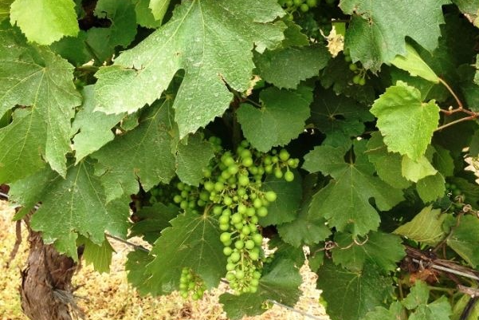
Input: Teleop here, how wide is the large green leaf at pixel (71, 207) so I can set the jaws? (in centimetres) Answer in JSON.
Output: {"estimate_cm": 12.9}
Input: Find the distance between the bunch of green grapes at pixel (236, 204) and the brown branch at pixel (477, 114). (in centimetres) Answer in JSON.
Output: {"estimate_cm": 26.4}
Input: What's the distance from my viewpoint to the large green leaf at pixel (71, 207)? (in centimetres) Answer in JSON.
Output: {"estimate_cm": 88.2}
